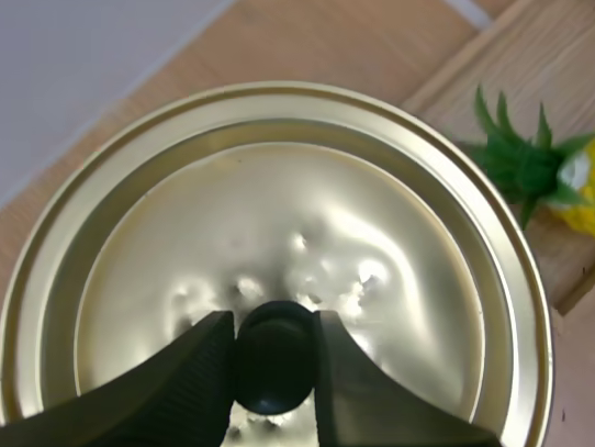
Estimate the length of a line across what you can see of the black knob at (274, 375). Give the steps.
Physical span ≈ 3.1 cm
Opposite edges: (274, 301), (274, 415)
Apparent span = 415 - 301 = 114 px
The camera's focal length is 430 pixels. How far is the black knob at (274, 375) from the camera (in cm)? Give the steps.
Depth = focal length × physical span / apparent span = 430 × 3.1 / 114 = 11.7 cm
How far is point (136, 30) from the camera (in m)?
0.34
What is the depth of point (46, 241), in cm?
13.7
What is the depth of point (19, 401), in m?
0.13
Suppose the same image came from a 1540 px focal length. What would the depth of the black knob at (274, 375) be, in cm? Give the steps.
Depth = focal length × physical span / apparent span = 1540 × 3.1 / 114 = 41.9 cm
